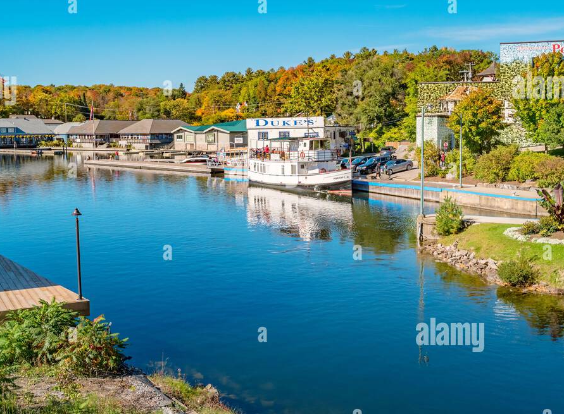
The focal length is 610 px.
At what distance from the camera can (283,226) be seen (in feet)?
151

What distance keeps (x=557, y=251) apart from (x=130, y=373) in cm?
2058

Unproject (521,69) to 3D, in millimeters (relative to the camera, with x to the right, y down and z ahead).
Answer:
(24361, -14006, 62572)

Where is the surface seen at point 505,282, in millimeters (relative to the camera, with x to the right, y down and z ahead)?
(10076, 3426, 27802)

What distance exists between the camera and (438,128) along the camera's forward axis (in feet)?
224

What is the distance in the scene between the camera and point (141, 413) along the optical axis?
537 inches

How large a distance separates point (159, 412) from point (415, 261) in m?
22.0

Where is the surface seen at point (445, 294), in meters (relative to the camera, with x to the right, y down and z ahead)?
(7.23, 3.88, 27.11)

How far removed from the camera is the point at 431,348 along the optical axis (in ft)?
71.0

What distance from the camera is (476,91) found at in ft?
196

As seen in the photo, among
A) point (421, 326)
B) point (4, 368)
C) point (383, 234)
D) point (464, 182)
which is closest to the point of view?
point (4, 368)

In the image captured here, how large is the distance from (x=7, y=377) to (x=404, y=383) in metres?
11.3

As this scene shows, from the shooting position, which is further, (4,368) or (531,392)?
(531,392)

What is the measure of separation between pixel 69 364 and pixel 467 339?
45.2 ft

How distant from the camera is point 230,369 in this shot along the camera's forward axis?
19.8 meters

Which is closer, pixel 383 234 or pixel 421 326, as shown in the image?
pixel 421 326

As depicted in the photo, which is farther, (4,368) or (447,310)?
(447,310)

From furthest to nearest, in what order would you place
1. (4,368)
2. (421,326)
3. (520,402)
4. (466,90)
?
(466,90) > (421,326) > (520,402) > (4,368)

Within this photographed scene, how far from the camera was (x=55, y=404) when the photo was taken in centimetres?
1313

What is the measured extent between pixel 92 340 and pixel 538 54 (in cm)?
5905

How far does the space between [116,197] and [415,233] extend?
114 ft

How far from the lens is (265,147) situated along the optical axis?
78.7 m

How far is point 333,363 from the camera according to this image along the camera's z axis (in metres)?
20.2
